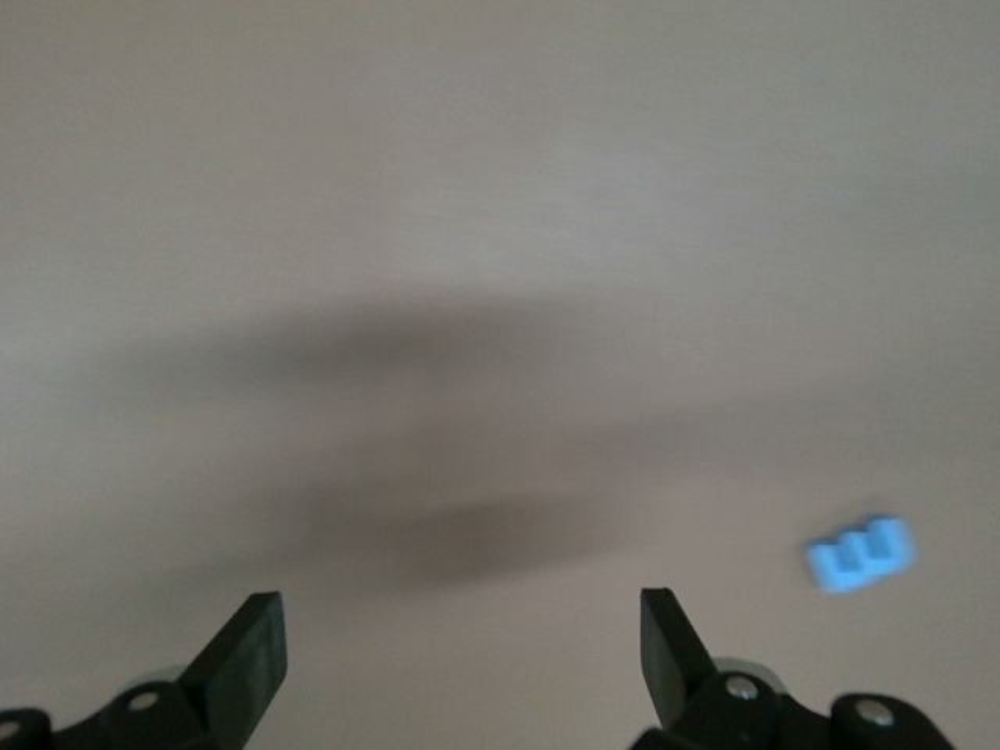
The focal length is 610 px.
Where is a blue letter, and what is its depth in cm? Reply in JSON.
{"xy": [860, 553], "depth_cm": 26.0}
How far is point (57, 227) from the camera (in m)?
0.238
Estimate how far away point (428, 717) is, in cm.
27.7
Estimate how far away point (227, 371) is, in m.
0.247
